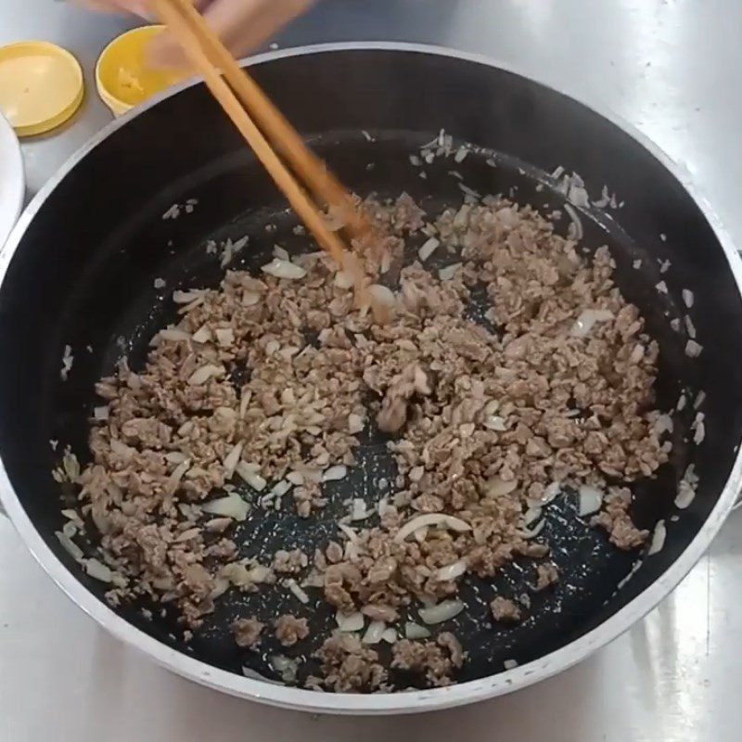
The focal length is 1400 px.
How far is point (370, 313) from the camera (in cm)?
60.3
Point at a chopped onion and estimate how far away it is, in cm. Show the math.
Position in the image: (430, 522)
Endpoints: (397, 531), (467, 523)
Size in the image = sqrt((467 - 397)**2 + (531 - 523)**2) = 70 px
Physical size ~ 2.8 cm
Depth = focal length * physical size / size in the image = 1400 * 2.8 / 70 = 56.0 cm
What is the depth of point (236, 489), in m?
0.571
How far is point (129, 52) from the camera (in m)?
0.642
